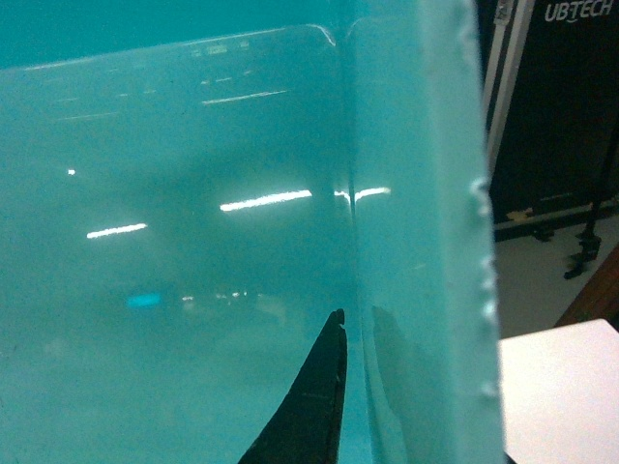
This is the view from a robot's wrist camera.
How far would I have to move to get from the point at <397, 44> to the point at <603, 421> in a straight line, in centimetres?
59.2 centimetres
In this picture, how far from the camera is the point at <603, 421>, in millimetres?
471 millimetres
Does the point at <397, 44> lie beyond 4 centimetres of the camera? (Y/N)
Y
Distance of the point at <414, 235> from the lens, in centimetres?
6.5 centimetres
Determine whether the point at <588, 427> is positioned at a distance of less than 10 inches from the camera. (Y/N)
N
